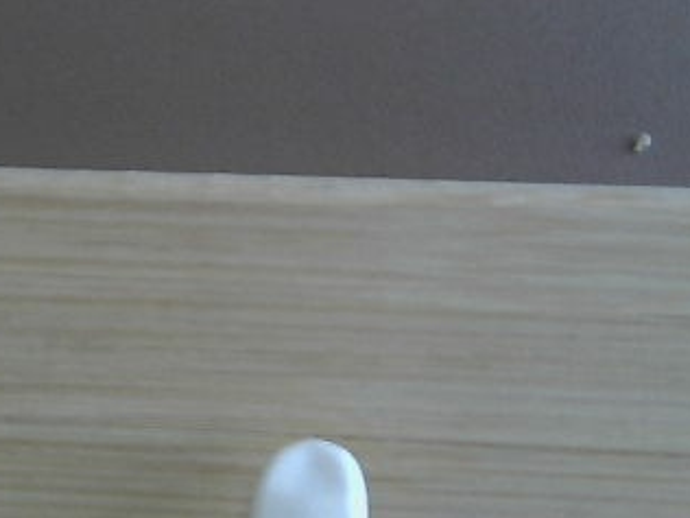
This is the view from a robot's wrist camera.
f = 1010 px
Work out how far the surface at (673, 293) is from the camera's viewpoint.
6.6 inches
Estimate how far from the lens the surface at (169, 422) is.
6.5 inches
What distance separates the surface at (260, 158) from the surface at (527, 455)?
2.6 inches
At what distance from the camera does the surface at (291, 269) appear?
6.4 inches
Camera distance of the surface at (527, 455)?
6.7 inches
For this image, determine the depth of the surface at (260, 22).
6.9 inches
